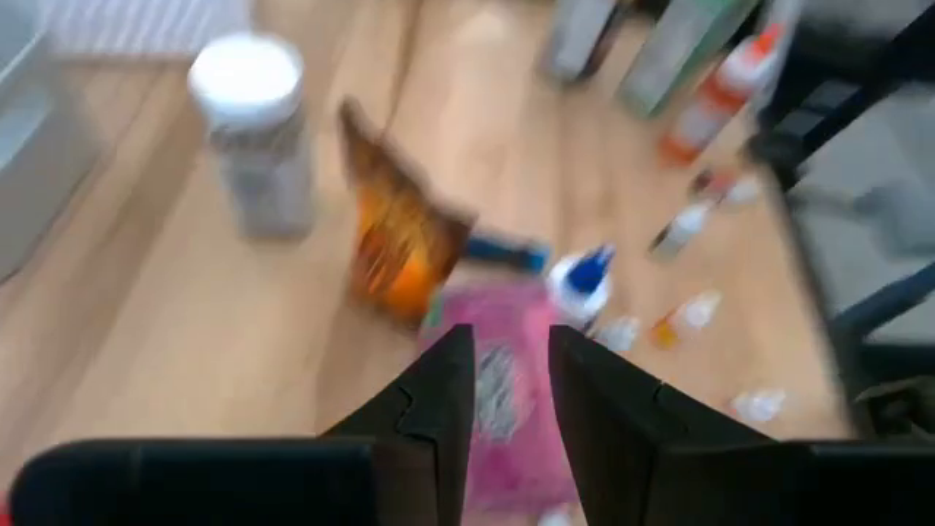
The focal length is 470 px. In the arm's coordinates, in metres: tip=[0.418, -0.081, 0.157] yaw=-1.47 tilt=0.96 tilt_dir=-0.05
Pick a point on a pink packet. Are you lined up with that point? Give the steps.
Pink packet: at (520, 481)
Where the gripper would land if it went straight down: (429, 477)
Error right in the picture ≈ 0.016 m
Error up in the picture ≈ -0.019 m
Picture right, in the arm's axes = (cos(yaw), sin(yaw)) = (cos(-1.47), sin(-1.47)) = (0.101, -0.995)
Picture up, in the arm's axes = (-sin(yaw), cos(yaw)) = (0.995, 0.101)
Move = error right × picture right + error up × picture up = 0.016 × (0.101, -0.995) + (-0.019) × (0.995, 0.101) = (-0.017, -0.018) m
Goal = tip + move = (0.418, -0.081) + (-0.017, -0.018) = (0.401, -0.099) m
Distance to move = √((-0.017)² + (-0.018)²) = 0.025 m
Lined up (within 0.02 m)? 0.025 ≥ 0.02, so no
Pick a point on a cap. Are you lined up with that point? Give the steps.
Cap: at (586, 276)
Where the gripper would land if it went straight down: (429, 477)
Error right in the picture ≈ 0.048 m
Error up in the picture ≈ 0.059 m
Picture right, in the arm's axes = (cos(yaw), sin(yaw)) = (cos(-1.47), sin(-1.47)) = (0.101, -0.995)
Picture up, in the arm's axes = (-sin(yaw), cos(yaw)) = (0.995, 0.101)
Move = error right × picture right + error up × picture up = 0.048 × (0.101, -0.995) + 0.059 × (0.995, 0.101) = (0.064, -0.042) m
Goal = tip + move = (0.418, -0.081) + (0.064, -0.042) = (0.482, -0.123) m
Distance to move = √(0.064² + (-0.042)²) = 0.077 m
Lined up (within 0.02 m)? 0.077 ≥ 0.02, so no
